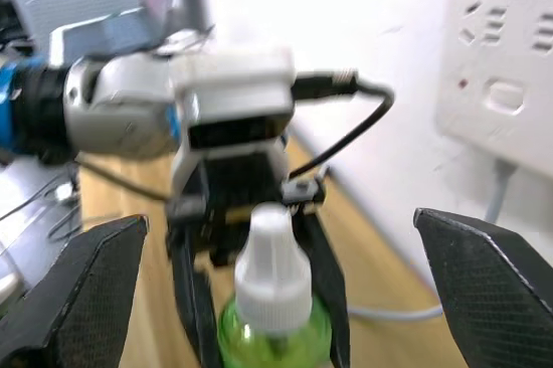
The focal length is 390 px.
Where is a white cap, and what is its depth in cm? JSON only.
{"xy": [273, 270], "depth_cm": 12.0}
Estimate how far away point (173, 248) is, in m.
0.182
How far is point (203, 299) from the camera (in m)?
0.157
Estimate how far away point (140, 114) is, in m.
0.239
